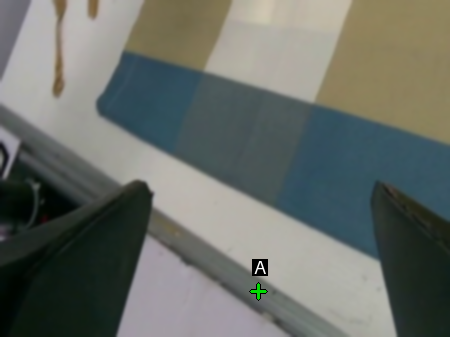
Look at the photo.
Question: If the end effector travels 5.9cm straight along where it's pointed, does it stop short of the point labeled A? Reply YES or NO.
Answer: NO

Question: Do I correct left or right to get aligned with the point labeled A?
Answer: left

